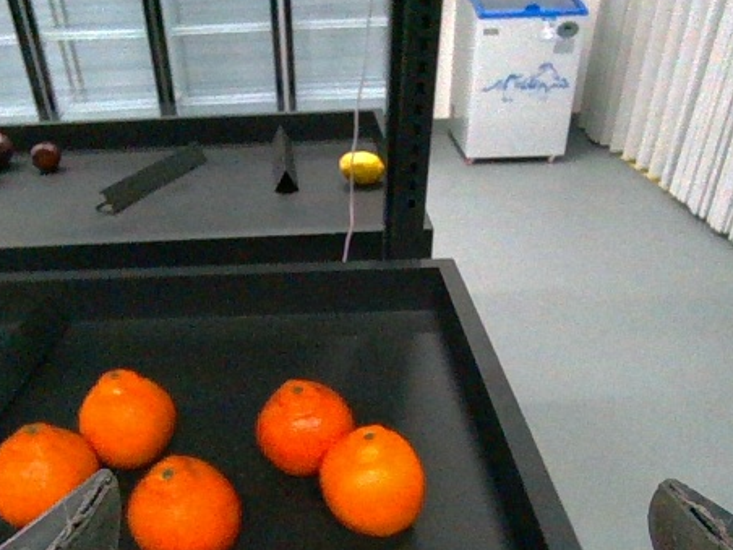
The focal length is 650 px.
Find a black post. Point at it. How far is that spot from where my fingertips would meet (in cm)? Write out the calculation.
Where the fingertips would meet: at (382, 498), depth ≈ 10.0 cm
Black post: at (415, 103), depth ≈ 82.0 cm
Forward = object depth - fingertip depth = 82.0 - 10.0 = 72.0 cm
Right of the fingertips ≈ 9.9 cm
Down from the fingertips ≈ -34.1 cm
Straight-line distance = √(forward² + right² + down²) = √(72.0² + 9.9² + (-34.1)²) = 80.3 cm
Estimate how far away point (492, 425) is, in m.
0.672
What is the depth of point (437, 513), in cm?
61.5
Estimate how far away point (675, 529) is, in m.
0.092
